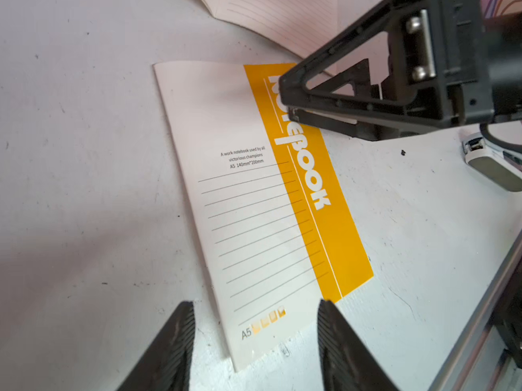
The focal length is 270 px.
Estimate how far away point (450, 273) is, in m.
0.271
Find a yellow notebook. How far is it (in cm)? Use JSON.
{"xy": [251, 219], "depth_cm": 19.9}
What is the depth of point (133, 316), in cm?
15.2
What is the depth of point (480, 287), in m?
0.286
